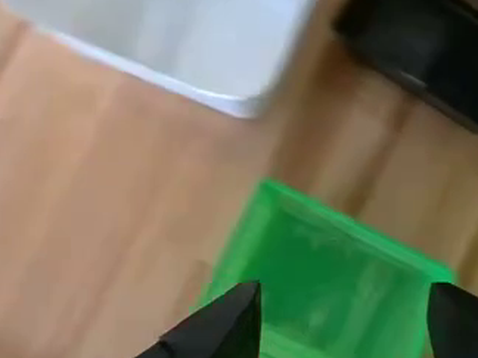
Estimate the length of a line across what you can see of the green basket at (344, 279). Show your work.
True size ≈ 17.4 cm
Edges: (226, 249), (423, 347)
Size in the image = √((423 − 226)² + (347 − 249)²) = 220 px
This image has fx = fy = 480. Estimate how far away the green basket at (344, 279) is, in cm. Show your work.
Depth = focal length × true size / size in the image = 480 × 17.4 / 220 = 38.0 cm
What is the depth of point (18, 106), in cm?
38.2
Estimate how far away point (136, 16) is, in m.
0.387
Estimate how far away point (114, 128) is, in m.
0.384
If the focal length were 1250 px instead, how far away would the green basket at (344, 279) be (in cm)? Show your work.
Depth = focal length × true size / size in the image = 1250 × 17.4 / 220 = 98.9 cm
